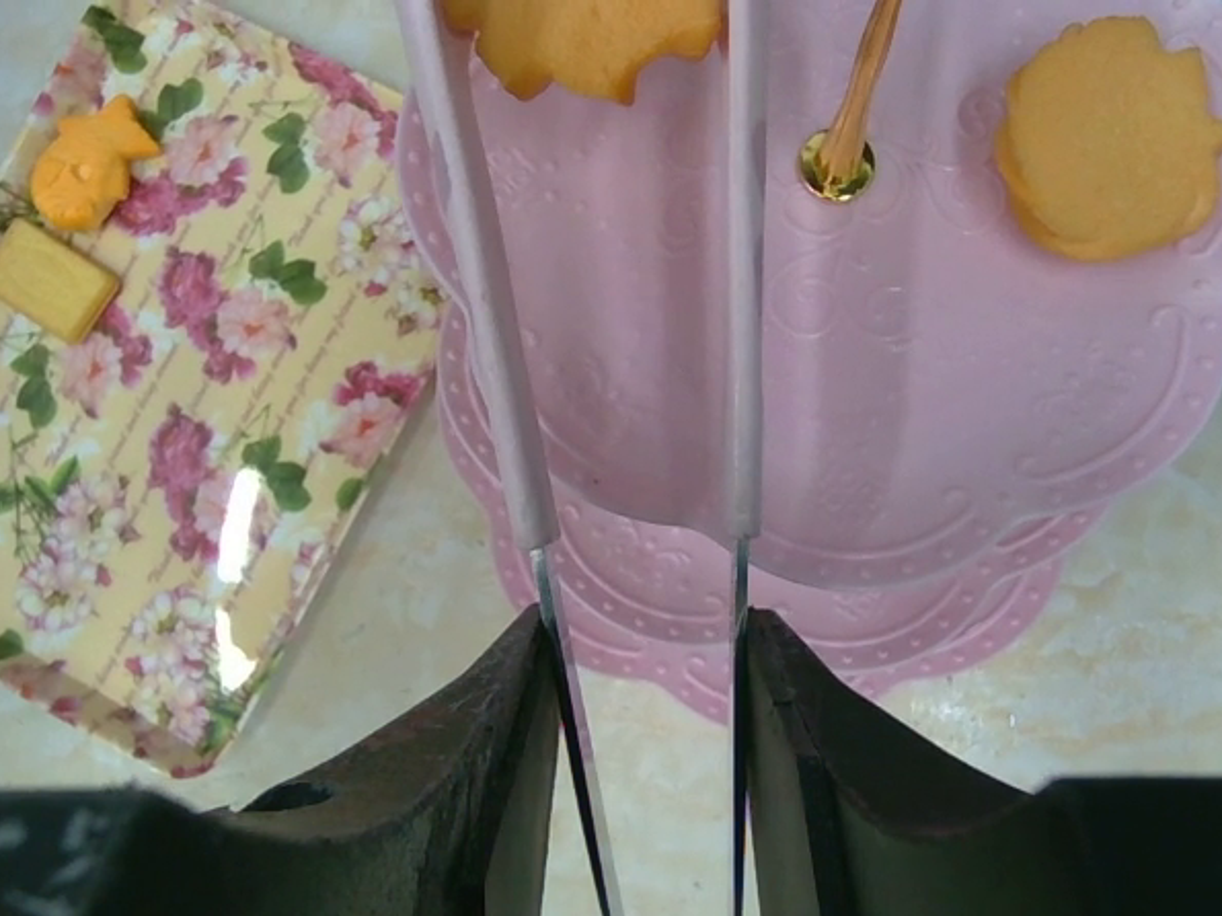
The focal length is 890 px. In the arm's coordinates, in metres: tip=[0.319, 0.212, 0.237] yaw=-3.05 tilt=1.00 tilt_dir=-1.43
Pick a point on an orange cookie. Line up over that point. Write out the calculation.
Orange cookie: at (1114, 138)
Where the gripper would land: (690, 620)
Offset right in the image ~ 0.077 m
Offset up in the image ~ 0.081 m
Image right, in the arm's axes = (cos(yaw), sin(yaw)) = (cos(-3.05), sin(-3.05)) = (-0.996, -0.091)
Image up, in the arm's axes = (-sin(yaw), cos(yaw)) = (0.091, -0.996)
Move = offset right * image right + offset up * image up = 0.077 * (-0.996, -0.091) + 0.081 * (0.091, -0.996) = (-0.069, -0.088) m
Target = tip + move = (0.319, 0.212) + (-0.069, -0.088) = (0.250, 0.124) m
Length of the move = sqrt((-0.069)**2 + (-0.088)**2) = 0.112 m
Already lined up (within 0.02 m)? 0.112 >= 0.02, so no
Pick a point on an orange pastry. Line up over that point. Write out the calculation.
Orange pastry: at (81, 179)
Where the gripper would land: (690, 620)
Offset right in the image ~ -0.267 m
Offset up in the image ~ 0.185 m
Image right, in the arm's axes = (cos(yaw), sin(yaw)) = (cos(-3.05), sin(-3.05)) = (-0.996, -0.091)
Image up, in the arm's axes = (-sin(yaw), cos(yaw)) = (0.091, -0.996)
Move = offset right * image right + offset up * image up = -0.267 * (-0.996, -0.091) + 0.185 * (0.091, -0.996) = (0.283, -0.160) m
Target = tip + move = (0.319, 0.212) + (0.283, -0.160) = (0.602, 0.052) m
Length of the move = sqrt(0.283**2 + (-0.160)**2) = 0.325 m
Already lined up (within 0.02 m)? 0.325 >= 0.02, so no
